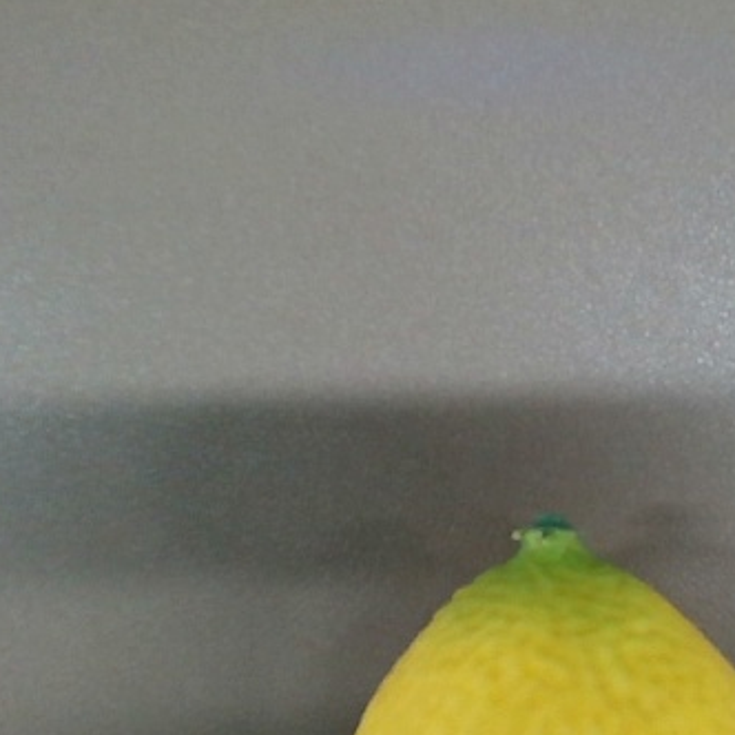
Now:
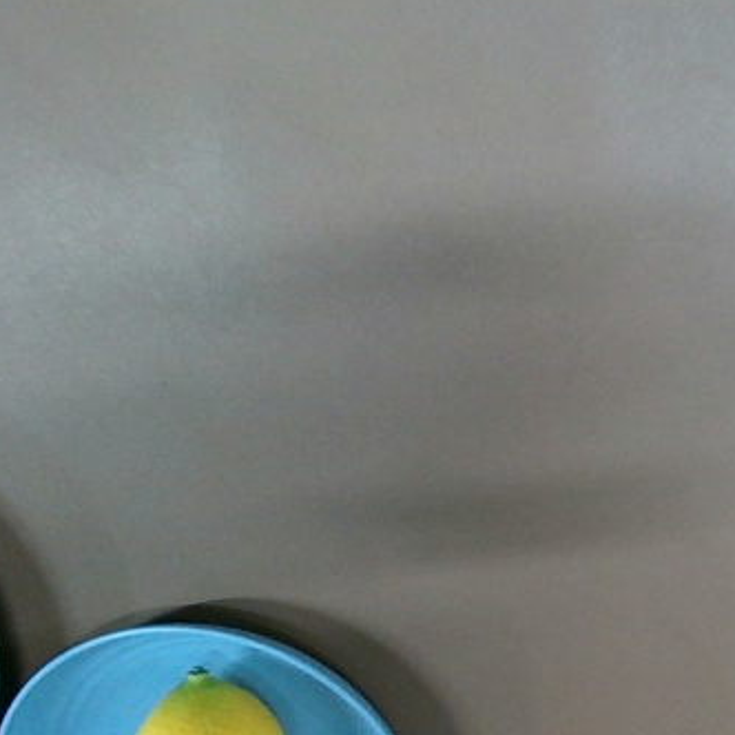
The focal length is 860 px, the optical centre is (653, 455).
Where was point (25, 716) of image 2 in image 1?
out of view
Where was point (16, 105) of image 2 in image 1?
out of view
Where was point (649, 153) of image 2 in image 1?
out of view
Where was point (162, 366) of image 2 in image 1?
out of view
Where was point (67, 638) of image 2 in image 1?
out of view
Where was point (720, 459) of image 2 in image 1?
out of view
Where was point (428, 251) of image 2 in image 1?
out of view
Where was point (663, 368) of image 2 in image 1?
out of view
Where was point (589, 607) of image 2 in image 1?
out of view
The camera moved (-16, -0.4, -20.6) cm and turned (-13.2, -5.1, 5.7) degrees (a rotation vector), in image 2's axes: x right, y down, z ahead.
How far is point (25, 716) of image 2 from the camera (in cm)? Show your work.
Match in image 1: out of view, so can't triangulate
Depth ≈ 37.9 cm
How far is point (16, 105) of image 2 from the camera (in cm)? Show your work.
Match in image 1: out of view, so can't triangulate
Depth ≈ 32.5 cm
